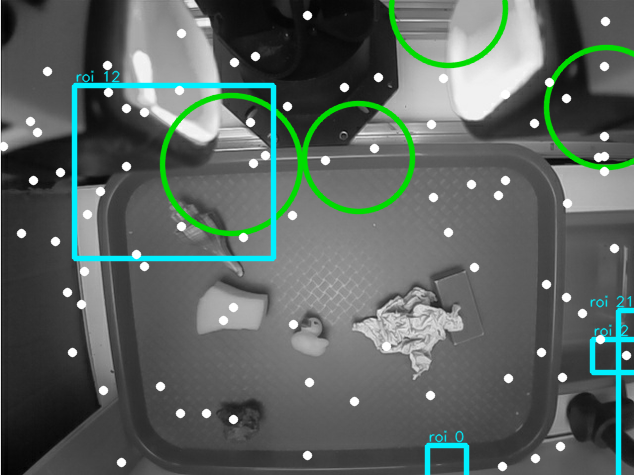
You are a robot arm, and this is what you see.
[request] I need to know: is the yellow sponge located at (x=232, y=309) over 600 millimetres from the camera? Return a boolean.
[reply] false
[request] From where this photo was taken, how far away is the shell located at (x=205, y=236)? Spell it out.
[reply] two hundred ninety-three millimetres
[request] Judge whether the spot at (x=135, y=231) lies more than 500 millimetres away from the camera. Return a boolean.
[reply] false
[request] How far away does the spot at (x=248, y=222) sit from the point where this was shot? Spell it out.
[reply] three hundred four millimetres
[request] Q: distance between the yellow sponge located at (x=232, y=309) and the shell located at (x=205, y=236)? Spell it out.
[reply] seventy-one millimetres
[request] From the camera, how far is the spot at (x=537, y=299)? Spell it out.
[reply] three hundred four millimetres
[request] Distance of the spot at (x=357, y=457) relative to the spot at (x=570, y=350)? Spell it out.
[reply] two hundred forty-two millimetres
